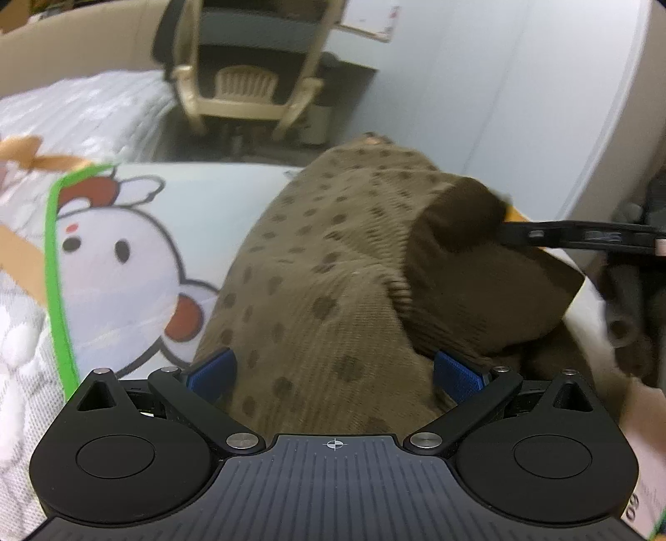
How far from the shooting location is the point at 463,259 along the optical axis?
184mm

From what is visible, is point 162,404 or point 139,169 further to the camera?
point 139,169

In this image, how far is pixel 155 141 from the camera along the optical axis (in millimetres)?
553

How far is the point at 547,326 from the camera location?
0.159 metres

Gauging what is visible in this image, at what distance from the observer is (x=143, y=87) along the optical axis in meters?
0.607

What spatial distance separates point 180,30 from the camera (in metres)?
0.612

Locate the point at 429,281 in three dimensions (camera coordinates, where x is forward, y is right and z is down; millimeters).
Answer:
(169, 52, 3)

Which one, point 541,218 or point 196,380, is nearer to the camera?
point 196,380

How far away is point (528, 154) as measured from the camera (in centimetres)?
70.1

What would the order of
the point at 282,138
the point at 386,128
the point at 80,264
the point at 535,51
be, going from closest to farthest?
the point at 80,264 < the point at 535,51 < the point at 282,138 < the point at 386,128

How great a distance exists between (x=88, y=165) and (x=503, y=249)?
1.438 feet

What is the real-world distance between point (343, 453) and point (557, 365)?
0.585ft

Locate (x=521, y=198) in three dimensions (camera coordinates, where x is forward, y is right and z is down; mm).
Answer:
(749, 523, -219)

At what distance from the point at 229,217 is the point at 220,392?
166mm

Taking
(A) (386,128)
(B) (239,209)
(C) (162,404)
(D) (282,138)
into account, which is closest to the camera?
(C) (162,404)

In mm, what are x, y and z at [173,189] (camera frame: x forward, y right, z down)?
(244, -145, -78)

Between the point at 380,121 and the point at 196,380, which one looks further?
the point at 380,121

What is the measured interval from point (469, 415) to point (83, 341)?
0.632 ft

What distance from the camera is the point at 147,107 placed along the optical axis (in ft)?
1.677

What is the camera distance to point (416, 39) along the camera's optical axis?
100.6cm

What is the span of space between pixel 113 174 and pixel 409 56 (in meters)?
1.298

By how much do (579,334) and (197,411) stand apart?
0.376m

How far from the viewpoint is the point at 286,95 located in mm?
894
